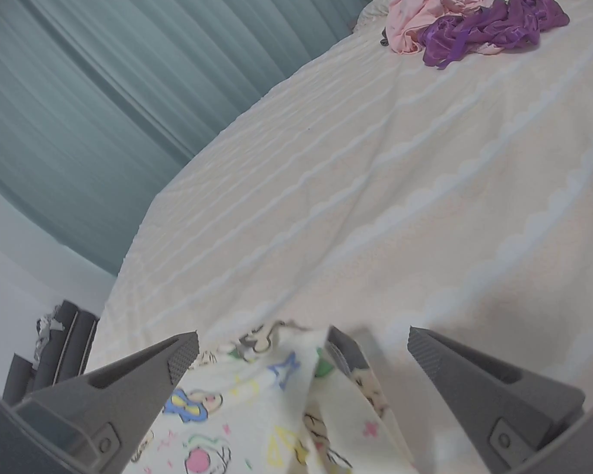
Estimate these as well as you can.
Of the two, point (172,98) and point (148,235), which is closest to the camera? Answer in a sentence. That would be point (148,235).
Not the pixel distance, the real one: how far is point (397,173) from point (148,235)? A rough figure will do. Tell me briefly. Around 83 cm.
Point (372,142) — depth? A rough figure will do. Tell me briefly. Approximately 25 cm.
